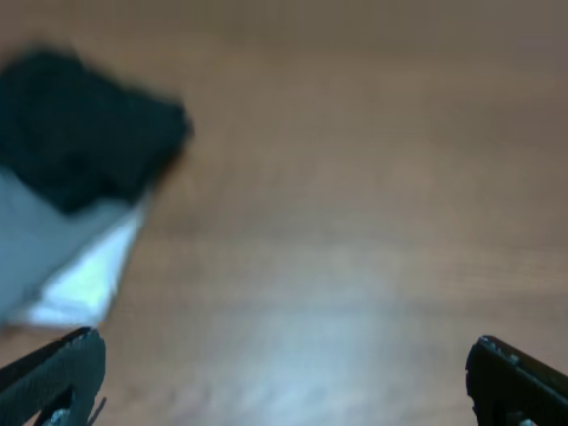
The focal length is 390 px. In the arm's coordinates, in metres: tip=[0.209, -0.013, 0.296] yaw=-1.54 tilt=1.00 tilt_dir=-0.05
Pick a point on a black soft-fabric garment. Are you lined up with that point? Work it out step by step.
Black soft-fabric garment: pixel (86, 137)
Spot straight below the gripper: (244, 416)
Error right in the image ≈ -0.174 m
Error up in the image ≈ 0.235 m
Image right, in the arm's axes = (cos(yaw), sin(yaw)) = (cos(-1.54), sin(-1.54)) = (0.031, -1.000)
Image up, in the arm's axes = (-sin(yaw), cos(yaw)) = (1.000, 0.031)
Move = error right × image right + error up × image up = -0.174 × (0.031, -1.000) + 0.235 × (1.000, 0.031) = (0.230, 0.181) m
New position = tip + move = (0.209, -0.013) + (0.230, 0.181) = (0.439, 0.168) m
Distance to move = √(0.230² + 0.181²) = 0.293 m
Lined up (within 0.02 m)? 0.293 ≥ 0.02, so no
